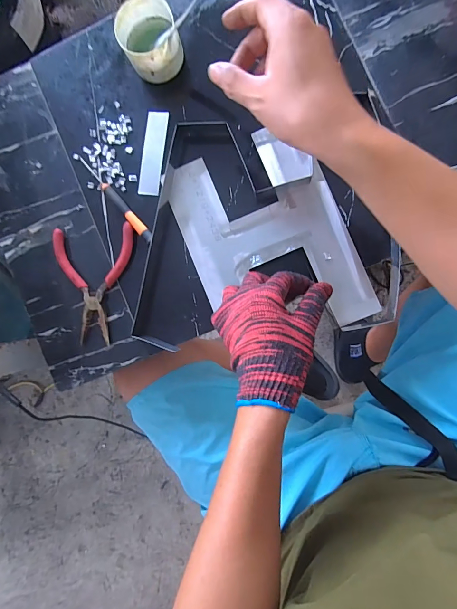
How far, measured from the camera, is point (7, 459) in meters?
1.085

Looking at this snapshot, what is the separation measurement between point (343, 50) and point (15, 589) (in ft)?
5.108

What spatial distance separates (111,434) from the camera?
104.7 centimetres

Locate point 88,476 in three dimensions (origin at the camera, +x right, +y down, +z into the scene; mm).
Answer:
(-423, 517, 1052)

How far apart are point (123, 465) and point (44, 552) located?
362 millimetres

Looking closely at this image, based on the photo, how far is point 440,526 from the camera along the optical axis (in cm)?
30.2

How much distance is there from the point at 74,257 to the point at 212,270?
17.8cm

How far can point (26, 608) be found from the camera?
107.0 cm

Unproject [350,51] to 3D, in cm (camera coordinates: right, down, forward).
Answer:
(14.0, -29.3, 38.4)

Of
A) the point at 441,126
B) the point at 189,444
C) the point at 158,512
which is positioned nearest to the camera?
the point at 441,126

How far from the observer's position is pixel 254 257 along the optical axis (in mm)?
402

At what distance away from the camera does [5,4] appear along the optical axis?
0.775 metres

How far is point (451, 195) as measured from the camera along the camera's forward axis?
232 millimetres

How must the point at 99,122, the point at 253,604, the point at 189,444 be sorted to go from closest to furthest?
the point at 253,604
the point at 99,122
the point at 189,444

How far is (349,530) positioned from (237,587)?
141 mm

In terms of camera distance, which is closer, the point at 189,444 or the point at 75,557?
the point at 189,444

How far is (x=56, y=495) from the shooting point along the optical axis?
1067 mm

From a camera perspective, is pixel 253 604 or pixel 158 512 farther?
pixel 158 512

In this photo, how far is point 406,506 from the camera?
356 millimetres

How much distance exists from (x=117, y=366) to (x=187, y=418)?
12.2cm

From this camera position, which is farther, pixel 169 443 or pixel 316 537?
pixel 169 443

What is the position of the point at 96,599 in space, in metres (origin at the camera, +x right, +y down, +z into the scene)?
(-0.394, 0.876, 1.050)

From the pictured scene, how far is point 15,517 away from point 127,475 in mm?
374
